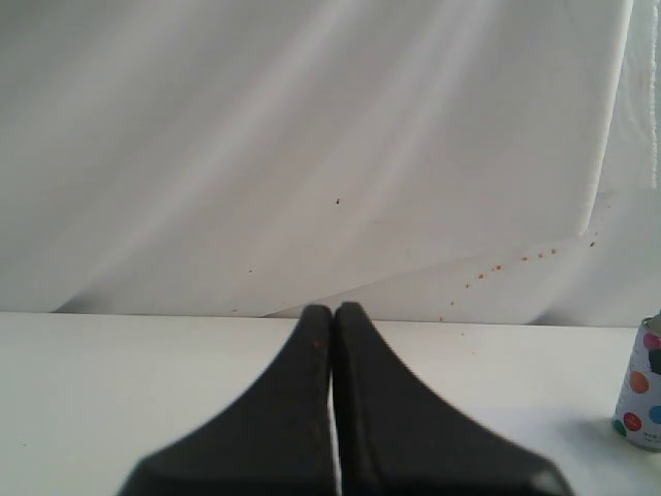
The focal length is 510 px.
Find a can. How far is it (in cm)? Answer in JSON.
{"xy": [636, 419], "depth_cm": 55.2}
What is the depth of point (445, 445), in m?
0.06
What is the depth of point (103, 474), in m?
0.47
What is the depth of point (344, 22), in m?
0.62
